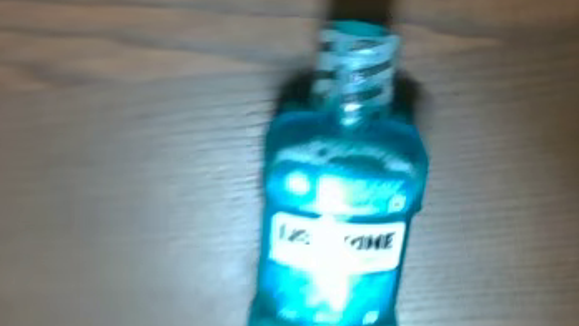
Q1. How far does the point at (74, 260) lie from the point of view of this shot? Roughly is fine.
A1. 29 cm

Q2. Less than 11 cm between the lens and the point at (296, 303)?
A2. nope

Q3. How much distance lies between the point at (521, 132) and the point at (554, 255), point to point? Roughly is fine.
A3. 7 cm

Q4. Looking at this photo, would you say the point at (413, 132) is nearer to the camera than the point at (425, 266)?
A4. yep

Q5. Could you estimate how far the point at (554, 255) is from the camera? Roughly is fine.
A5. 27 cm

